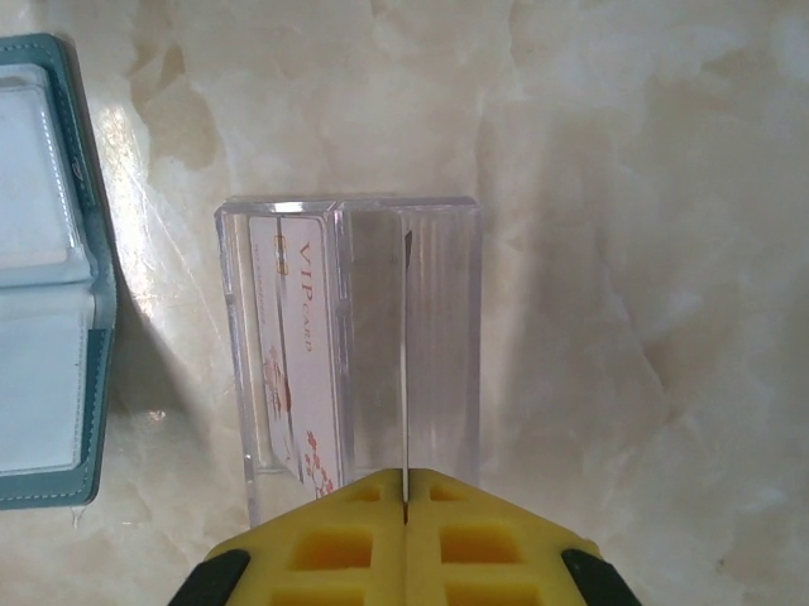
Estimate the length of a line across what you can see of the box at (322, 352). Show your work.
Actual span ≈ 9.1 cm
Endpoints: (234, 362), (479, 335)
Apparent span = √((479 − 234)² + (362 − 335)²) = 246 px
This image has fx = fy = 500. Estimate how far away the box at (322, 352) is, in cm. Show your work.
Depth = focal length × actual span ÷ apparent span = 500 × 9.1 ÷ 246 = 18.5 cm
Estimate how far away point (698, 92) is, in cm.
15.9
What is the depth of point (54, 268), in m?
0.171
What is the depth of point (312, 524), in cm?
7.1
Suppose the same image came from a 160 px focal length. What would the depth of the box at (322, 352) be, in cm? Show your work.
Depth = focal length × actual span ÷ apparent span = 160 × 9.1 ÷ 246 = 5.9 cm
